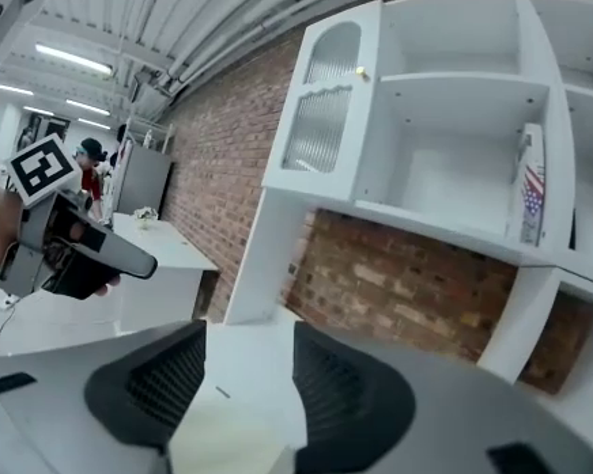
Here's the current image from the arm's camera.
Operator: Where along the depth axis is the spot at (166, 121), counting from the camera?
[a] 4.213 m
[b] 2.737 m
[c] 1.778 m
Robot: [b]
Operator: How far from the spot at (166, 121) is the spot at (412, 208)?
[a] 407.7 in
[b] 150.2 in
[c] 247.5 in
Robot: [b]
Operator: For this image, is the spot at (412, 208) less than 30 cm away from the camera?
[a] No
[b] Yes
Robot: [a]
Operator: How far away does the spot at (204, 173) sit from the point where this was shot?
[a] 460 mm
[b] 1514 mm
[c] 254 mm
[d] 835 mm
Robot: [b]
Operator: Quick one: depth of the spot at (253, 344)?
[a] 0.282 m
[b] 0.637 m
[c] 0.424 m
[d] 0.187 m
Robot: [b]
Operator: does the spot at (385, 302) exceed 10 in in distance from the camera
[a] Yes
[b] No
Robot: [a]
